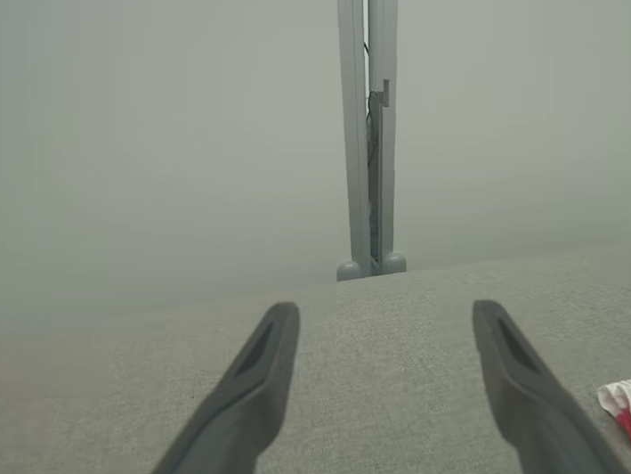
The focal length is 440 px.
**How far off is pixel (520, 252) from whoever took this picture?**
72.4 cm.

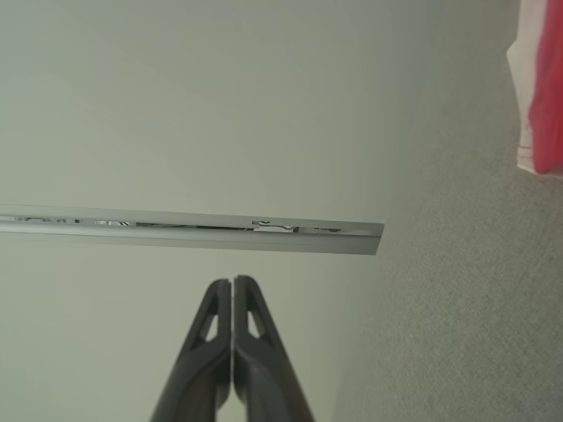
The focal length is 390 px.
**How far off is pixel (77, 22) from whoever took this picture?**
56.8 cm.

